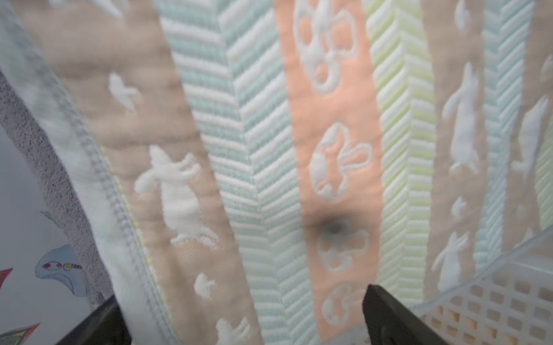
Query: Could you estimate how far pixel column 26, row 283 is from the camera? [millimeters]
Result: 250 mm
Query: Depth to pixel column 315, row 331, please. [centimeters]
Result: 13.1 cm
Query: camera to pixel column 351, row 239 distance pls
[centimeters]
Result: 12.0 cm
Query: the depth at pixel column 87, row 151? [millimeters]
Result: 64 mm
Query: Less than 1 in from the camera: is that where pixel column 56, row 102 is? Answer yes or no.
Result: no
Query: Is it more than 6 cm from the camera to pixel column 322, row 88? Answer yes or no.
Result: yes
